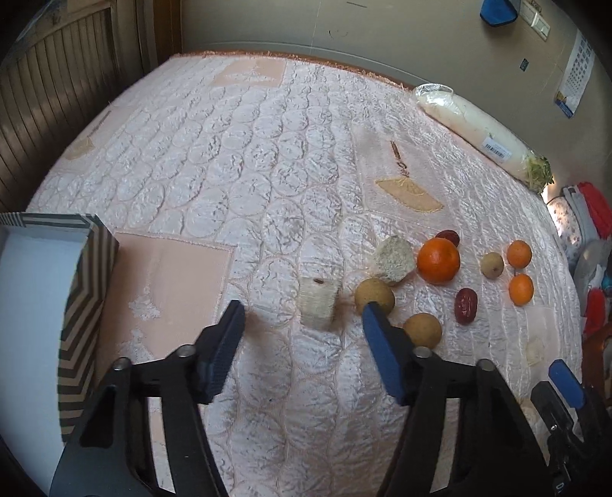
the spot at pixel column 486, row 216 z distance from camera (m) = 0.217
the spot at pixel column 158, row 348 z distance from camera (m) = 0.109
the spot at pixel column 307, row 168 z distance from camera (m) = 0.194
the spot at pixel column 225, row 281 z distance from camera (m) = 0.136
